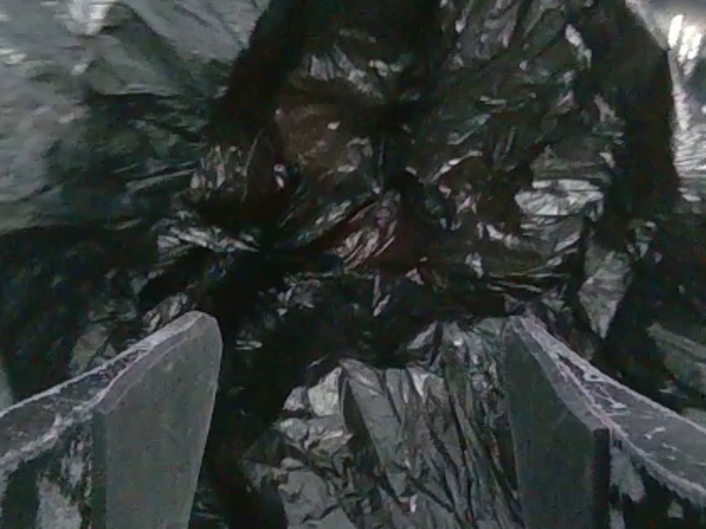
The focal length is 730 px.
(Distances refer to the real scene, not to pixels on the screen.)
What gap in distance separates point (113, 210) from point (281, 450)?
0.11 metres

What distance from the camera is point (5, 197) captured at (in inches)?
6.05

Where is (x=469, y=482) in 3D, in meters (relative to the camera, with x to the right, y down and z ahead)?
(0.042, 0.078, 0.259)

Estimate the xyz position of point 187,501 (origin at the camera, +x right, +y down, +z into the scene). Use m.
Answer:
(-0.029, 0.041, 0.129)

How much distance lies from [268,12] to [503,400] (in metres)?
0.17

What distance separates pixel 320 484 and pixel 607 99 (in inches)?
6.81

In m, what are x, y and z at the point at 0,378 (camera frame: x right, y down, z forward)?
(-0.073, 0.024, 0.155)

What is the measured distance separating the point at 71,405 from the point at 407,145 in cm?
26.2

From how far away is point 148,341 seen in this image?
0.12 meters

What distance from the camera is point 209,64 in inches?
7.11

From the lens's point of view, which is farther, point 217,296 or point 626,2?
point 217,296

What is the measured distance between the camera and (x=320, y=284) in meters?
0.36

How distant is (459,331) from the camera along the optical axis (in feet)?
0.96

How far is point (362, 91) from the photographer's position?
1.076 feet

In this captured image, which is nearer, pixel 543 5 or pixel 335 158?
pixel 543 5

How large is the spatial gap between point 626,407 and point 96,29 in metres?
0.13

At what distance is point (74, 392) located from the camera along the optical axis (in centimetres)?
10.2

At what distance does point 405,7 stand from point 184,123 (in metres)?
0.13

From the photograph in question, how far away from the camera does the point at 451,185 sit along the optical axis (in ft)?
1.09

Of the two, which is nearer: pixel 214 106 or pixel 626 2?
pixel 214 106

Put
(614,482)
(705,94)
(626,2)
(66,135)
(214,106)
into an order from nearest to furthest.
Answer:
(614,482) → (66,135) → (214,106) → (626,2) → (705,94)

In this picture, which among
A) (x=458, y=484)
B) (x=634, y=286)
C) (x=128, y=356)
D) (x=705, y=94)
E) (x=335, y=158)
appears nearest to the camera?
(x=128, y=356)

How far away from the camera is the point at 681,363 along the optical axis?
263 millimetres
